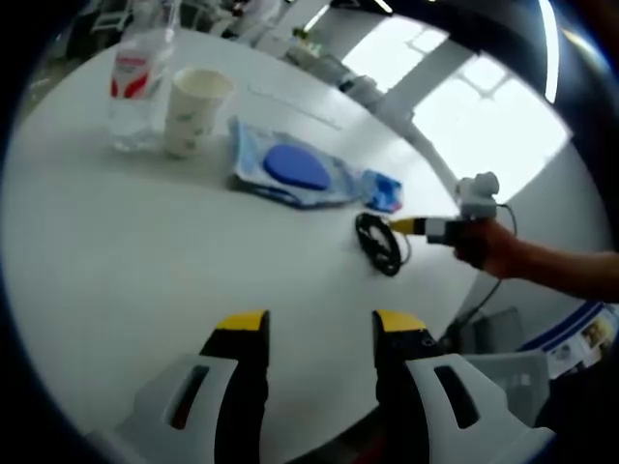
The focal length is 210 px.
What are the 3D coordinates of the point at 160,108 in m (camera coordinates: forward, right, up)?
(0.182, -0.215, 0.161)

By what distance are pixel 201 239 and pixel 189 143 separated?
9.7 cm

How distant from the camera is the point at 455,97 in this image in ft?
5.890

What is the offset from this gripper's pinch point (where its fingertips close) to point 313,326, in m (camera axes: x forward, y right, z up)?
(0.048, -0.001, -0.040)

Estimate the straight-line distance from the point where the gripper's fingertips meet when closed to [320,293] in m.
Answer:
0.075

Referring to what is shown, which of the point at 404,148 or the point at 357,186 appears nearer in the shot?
the point at 357,186

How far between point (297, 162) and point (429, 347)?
258 millimetres

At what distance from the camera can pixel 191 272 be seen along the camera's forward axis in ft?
0.437

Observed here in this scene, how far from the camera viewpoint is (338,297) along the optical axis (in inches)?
8.24

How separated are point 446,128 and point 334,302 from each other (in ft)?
9.045

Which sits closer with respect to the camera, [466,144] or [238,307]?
[238,307]

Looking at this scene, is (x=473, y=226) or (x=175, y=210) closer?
(x=175, y=210)

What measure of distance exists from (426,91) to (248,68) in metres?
2.726

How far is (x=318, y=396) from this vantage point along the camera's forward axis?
13.1cm

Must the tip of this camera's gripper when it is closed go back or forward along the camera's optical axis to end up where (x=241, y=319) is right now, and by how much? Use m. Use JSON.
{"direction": "back", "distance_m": 0.032}

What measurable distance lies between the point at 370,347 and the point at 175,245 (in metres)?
0.217

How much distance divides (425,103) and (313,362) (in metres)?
3.037

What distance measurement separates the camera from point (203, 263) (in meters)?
0.143

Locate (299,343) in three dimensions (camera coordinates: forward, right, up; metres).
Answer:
(0.154, -0.016, -0.099)

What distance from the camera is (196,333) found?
0.111 metres

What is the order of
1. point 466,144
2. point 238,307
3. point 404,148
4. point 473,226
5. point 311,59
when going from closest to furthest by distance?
point 238,307 < point 473,226 < point 404,148 < point 466,144 < point 311,59

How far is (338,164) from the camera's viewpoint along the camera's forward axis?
34.2cm

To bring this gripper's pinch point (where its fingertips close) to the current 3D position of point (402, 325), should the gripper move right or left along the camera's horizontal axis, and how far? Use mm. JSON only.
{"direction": "right", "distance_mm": 46}

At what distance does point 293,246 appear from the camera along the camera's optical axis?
21.1 cm

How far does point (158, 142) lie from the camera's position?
0.162m

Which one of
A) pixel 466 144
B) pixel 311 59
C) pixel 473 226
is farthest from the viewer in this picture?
pixel 311 59

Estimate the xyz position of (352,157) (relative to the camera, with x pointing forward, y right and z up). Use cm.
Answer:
(45.8, 8.2, 16.4)
